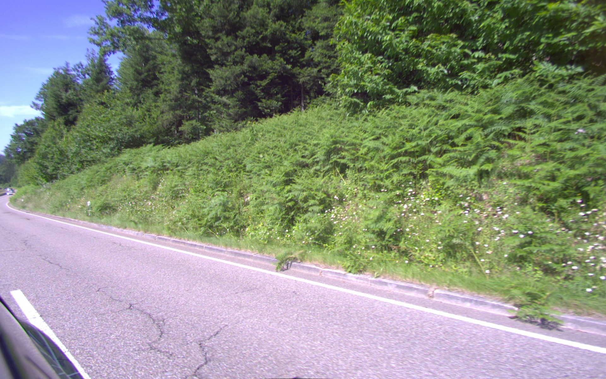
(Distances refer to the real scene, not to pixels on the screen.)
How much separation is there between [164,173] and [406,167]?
11.8m

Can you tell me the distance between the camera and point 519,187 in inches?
213

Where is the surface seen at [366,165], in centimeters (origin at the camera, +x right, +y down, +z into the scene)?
(164, -54, 757)

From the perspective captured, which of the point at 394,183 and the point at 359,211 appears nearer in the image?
the point at 394,183

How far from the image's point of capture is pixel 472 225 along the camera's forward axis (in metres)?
4.90

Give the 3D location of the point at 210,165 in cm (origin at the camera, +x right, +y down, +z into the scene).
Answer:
(-349, -90, 1257)

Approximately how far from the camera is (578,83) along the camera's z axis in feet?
19.6

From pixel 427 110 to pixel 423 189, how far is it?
2267 mm

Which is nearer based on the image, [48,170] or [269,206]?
[269,206]

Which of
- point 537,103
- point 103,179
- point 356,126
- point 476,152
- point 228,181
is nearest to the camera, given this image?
point 537,103

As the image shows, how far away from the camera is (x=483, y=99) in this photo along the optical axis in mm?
6427

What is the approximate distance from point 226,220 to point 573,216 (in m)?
7.19

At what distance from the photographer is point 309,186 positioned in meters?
8.69

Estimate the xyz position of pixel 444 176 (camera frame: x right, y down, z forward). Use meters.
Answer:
(2.99, -0.23, 6.42)

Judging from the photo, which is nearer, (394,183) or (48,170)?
(394,183)

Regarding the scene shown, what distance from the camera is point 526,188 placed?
17.2 ft

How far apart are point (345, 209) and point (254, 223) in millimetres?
2661

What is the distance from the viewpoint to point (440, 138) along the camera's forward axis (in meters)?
6.49

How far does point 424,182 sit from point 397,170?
0.60 meters

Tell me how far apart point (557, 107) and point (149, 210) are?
44.3ft

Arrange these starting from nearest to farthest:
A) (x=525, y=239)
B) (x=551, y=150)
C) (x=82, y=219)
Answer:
(x=525, y=239) < (x=551, y=150) < (x=82, y=219)

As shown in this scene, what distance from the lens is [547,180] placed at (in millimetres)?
5080

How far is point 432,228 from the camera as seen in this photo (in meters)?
5.66
